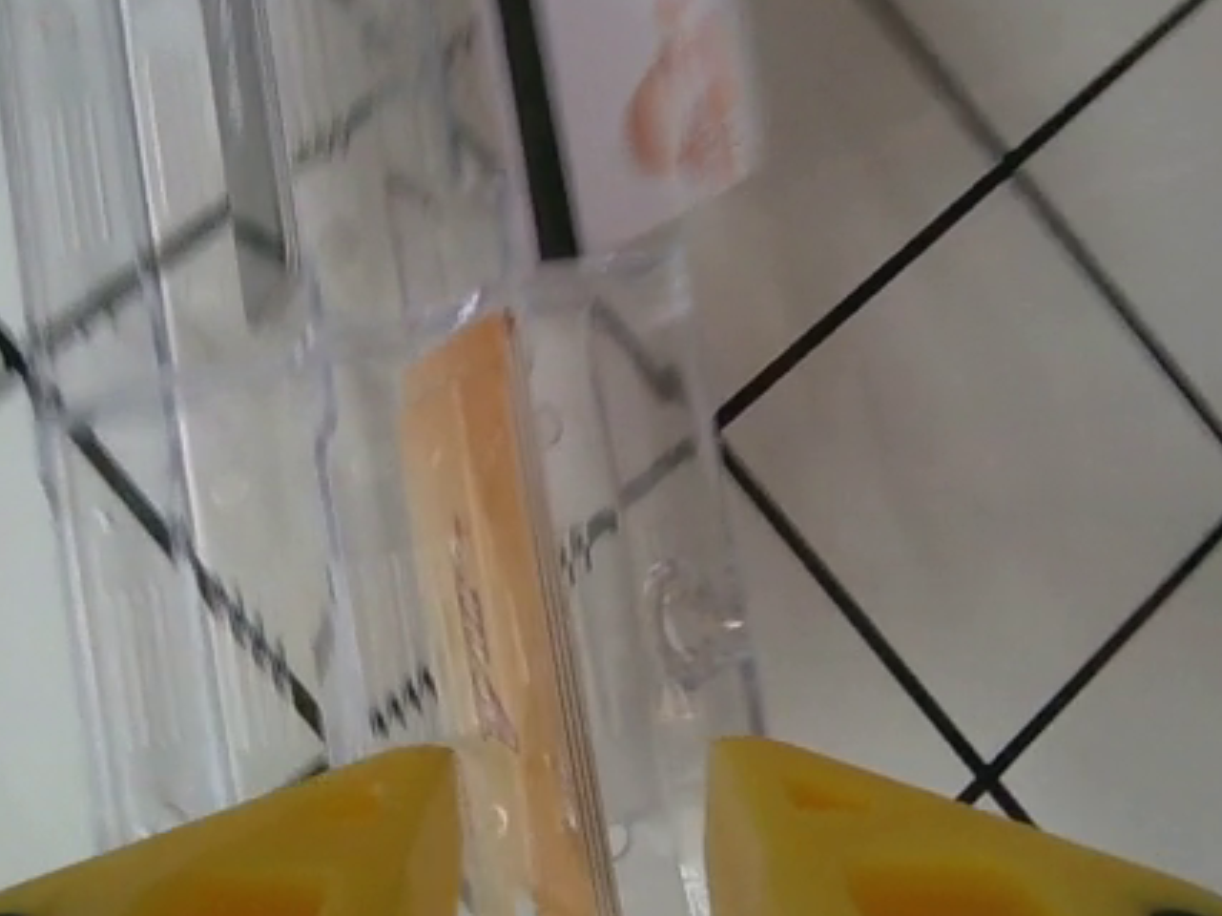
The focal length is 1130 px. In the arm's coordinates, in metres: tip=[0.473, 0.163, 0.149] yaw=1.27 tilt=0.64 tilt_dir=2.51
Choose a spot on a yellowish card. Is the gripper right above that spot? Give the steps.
Yellowish card: at (505, 634)
Going straight down, the gripper lands at: (474, 701)
Gap right in the picture ≈ 0.003 m
Gap up in the picture ≈ 0.010 m
Picture right, in the arm's axes = (cos(yaw), sin(yaw)) = (cos(1.27), sin(1.27)) = (0.296, 0.955)
Picture up, in the arm's axes = (-sin(yaw), cos(yaw)) = (-0.955, 0.296)
Move = gap right × picture right + gap up × picture up = 0.003 × (0.296, 0.955) + 0.010 × (-0.955, 0.296) = (-0.009, 0.006) m
Target = tip + move = (0.473, 0.163) + (-0.009, 0.006) = (0.464, 0.169) m
Length of the move = √((-0.009)² + 0.006²) = 0.011 m
Lined up (within 0.02 m)? 0.011 < 0.02, so yes
